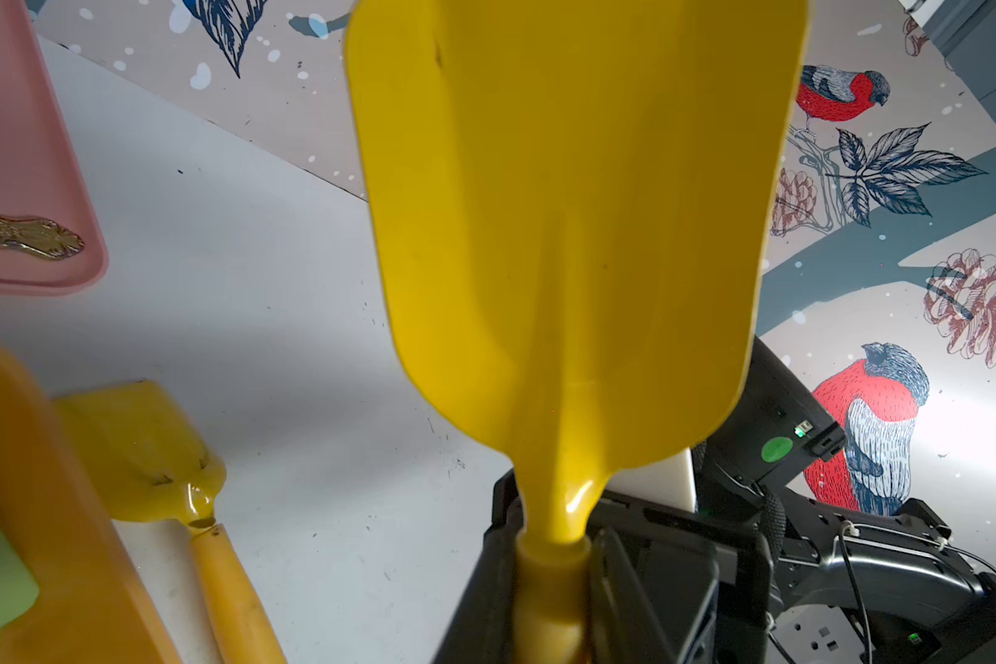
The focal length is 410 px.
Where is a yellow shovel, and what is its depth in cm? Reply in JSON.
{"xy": [158, 477], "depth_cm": 22.6}
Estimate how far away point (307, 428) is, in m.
0.36
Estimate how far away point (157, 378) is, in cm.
27.6
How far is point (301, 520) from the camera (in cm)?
31.6
